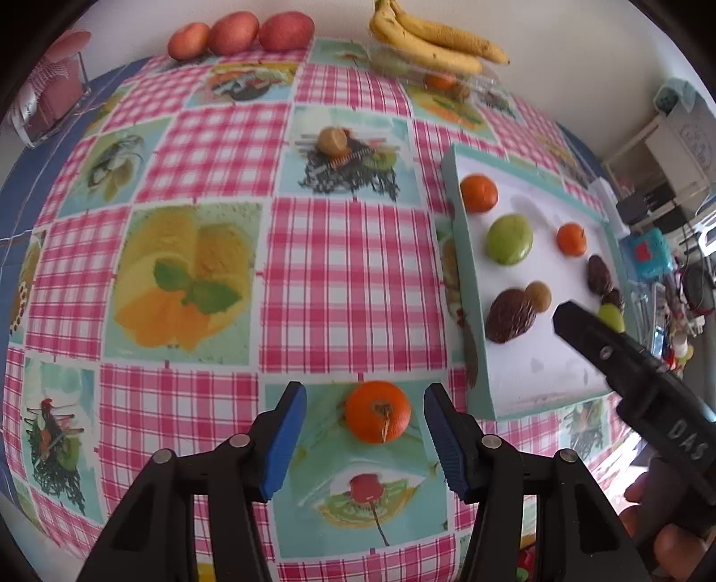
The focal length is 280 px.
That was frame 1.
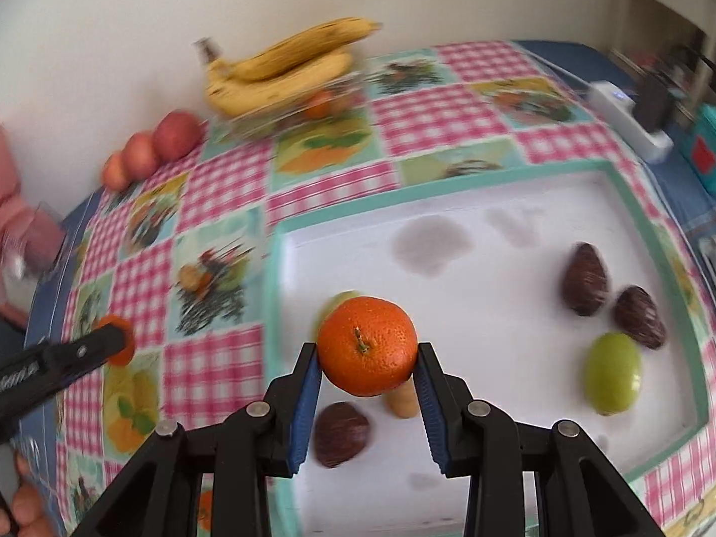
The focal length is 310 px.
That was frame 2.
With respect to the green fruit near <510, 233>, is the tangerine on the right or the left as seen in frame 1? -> left
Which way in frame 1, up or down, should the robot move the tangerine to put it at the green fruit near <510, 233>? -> up
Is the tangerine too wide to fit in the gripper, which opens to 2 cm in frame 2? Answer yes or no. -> yes
